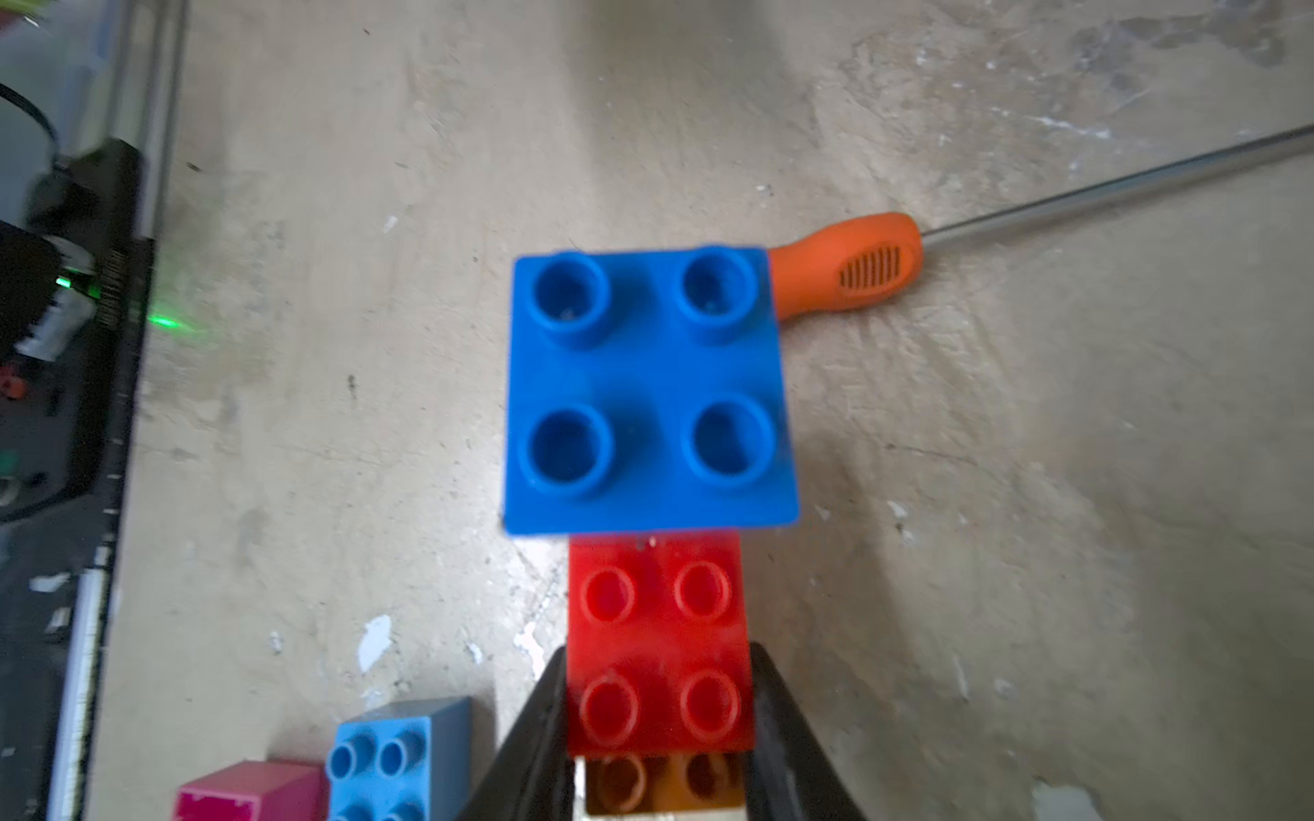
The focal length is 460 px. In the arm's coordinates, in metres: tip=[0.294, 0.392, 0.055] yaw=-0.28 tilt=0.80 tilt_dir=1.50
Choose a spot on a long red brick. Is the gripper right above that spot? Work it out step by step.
Long red brick: pixel (658, 640)
Spot straight below the gripper: (657, 671)
Gap right in the picture ≈ 0.005 m
Gap up in the picture ≈ 0.009 m
Picture right, in the arm's axes = (cos(yaw), sin(yaw)) = (cos(-0.28), sin(-0.28)) = (0.961, -0.276)
Picture up, in the arm's axes = (-sin(yaw), cos(yaw)) = (0.276, 0.961)
Move = gap right × picture right + gap up × picture up = 0.005 × (0.961, -0.276) + 0.009 × (0.276, 0.961) = (0.007, 0.007) m
New position = tip + move = (0.294, 0.392) + (0.007, 0.007) = (0.301, 0.399) m
Distance to move = √(0.007² + 0.007²) = 0.010 m
Lined up (within 0.02 m)? 0.010 < 0.02, so yes
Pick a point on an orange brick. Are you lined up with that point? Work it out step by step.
Orange brick: pixel (662, 785)
Spot straight below the gripper: (657, 671)
Gap right in the picture ≈ 0.005 m
Gap up in the picture ≈ -0.013 m
Picture right, in the arm's axes = (cos(yaw), sin(yaw)) = (cos(-0.28), sin(-0.28)) = (0.961, -0.276)
Picture up, in the arm's axes = (-sin(yaw), cos(yaw)) = (0.276, 0.961)
Move = gap right × picture right + gap up × picture up = 0.005 × (0.961, -0.276) + (-0.013) × (0.276, 0.961) = (0.001, -0.014) m
New position = tip + move = (0.294, 0.392) + (0.001, -0.014) = (0.295, 0.378) m
Distance to move = √(0.001² + (-0.014)²) = 0.014 m
Lined up (within 0.02 m)? 0.014 < 0.02, so yes
